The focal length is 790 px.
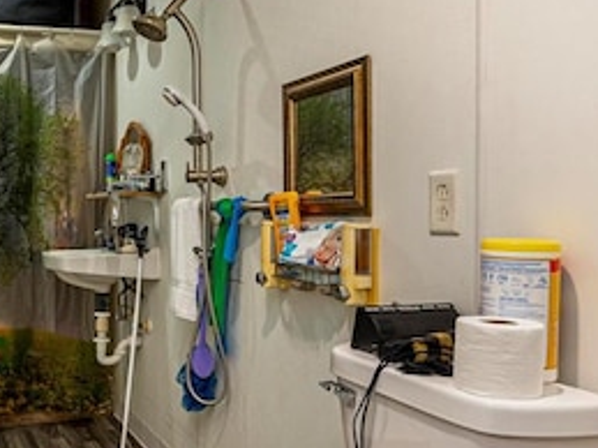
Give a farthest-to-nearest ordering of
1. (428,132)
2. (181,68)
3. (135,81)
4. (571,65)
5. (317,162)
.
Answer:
1. (135,81)
2. (181,68)
3. (317,162)
4. (428,132)
5. (571,65)

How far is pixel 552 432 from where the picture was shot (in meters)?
1.14

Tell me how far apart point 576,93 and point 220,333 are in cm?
150

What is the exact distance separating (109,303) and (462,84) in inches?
101

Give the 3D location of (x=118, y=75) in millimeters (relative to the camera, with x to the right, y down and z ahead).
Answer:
(-885, -723, 3816)

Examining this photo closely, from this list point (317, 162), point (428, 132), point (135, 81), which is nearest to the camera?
point (428, 132)

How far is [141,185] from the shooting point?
10.3 ft

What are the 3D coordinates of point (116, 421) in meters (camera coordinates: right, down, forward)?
(-0.89, 0.97, 3.72)

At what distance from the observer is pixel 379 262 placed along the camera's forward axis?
5.83 feet

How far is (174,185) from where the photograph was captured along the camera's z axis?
300 centimetres

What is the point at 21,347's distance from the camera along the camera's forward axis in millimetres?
3707

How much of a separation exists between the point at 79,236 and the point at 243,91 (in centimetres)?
172

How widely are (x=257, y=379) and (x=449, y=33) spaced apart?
118 cm

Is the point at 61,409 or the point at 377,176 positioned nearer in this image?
the point at 377,176

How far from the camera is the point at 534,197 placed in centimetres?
139

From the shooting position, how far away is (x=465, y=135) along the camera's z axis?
1537 millimetres

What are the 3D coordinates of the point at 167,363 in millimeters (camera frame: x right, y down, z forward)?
(-533, 562, 3103)

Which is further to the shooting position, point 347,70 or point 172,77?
point 172,77

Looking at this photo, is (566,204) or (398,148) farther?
(398,148)

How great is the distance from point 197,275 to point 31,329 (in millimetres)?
1509

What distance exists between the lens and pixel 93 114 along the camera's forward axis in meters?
3.85

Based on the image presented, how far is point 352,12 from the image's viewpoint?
1.89 metres

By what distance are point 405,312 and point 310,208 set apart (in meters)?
0.64
